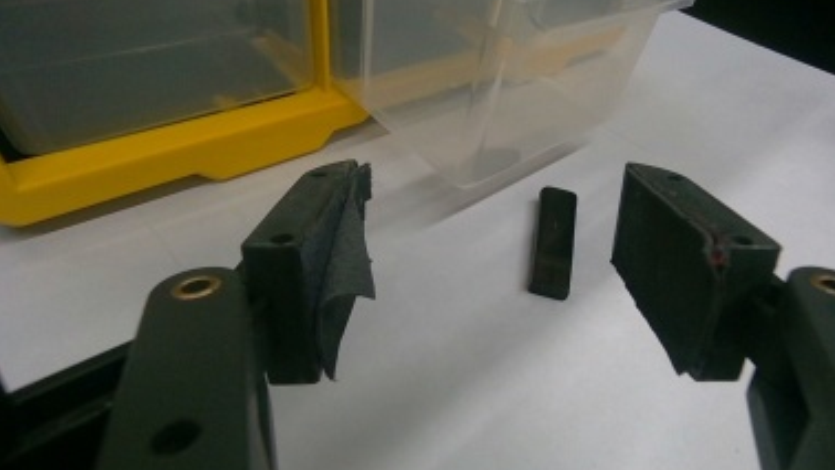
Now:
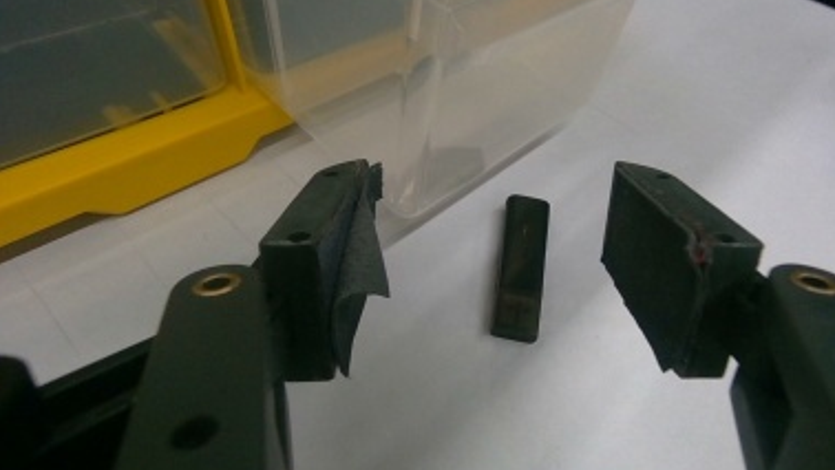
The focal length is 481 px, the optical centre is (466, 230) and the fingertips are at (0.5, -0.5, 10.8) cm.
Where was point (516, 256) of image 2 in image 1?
[550, 231]
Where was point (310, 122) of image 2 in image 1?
[386, 118]
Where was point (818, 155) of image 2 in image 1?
[812, 180]
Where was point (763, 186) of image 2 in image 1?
[762, 201]
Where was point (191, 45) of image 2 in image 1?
[284, 55]
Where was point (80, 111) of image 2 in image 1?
[195, 96]
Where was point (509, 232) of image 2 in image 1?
[543, 216]
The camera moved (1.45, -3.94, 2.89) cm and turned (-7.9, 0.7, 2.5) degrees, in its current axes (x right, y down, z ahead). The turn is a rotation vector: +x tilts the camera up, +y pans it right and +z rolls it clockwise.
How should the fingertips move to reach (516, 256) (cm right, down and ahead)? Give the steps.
Same point in image 1: (550, 231)
Lens distortion: small
Without the rotation = (550, 231) rotated by (7.9, -0.7, -2.5) degrees = (543, 161)
Shift in y = 161 - 256 = -95 px
Pixels from centre = 161 - 230 = -69 px
Depth = (focal length · move down - pixels from centre · move ahead) / shift = (481 · (-3.94) - (-69) · 2.89) / (-95) = (-1895.14 - (-199.41)) / (-95) = -1695.73 / (-95) = 17.8 cm
Right of the camera = (x - centre x) · depth / focal length = (516 - 466) · 17.8 / 481 = 1.9 cm
Down from the camera = (y - centre y) · depth / focal length = (256 - 230) · 17.8 / 481 = 1.0 cm
Offset = (right, down, depth) - fingertips = (1.9, 1.0, 17.8) - (0.5, -0.5, 10.8) = (1.4, 1.5, 7.0) cm
Between the fingers? no
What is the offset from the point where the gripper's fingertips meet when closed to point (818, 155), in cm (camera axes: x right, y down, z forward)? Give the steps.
Same point in image 1: (812, 180)
Lens distortion: small
Without the rotation = (812, 180) rotated by (7.9, -0.7, -2.5) degrees = (808, 97)
Shift in y = 97 - 155 = -58 px
Pixels from centre = 97 - 230 = -133 px
Depth = (focal length · move down - pixels from centre · move ahead) / shift = (481 · (-3.94) - (-133) · 2.89) / (-58) = (-1895.14 - (-384.37)) / (-58) = -1510.77 / (-58) = 26.0 cm
Right of the camera ≈ 19.3 cm
Down from the camera ≈ -4.1 cm
Offset = (right, down, depth) - fingertips = (19.3, -4.1, 26.0) - (0.5, -0.5, 10.8) = (18.8, -3.6, 15.2) cm
Between the fingers? no
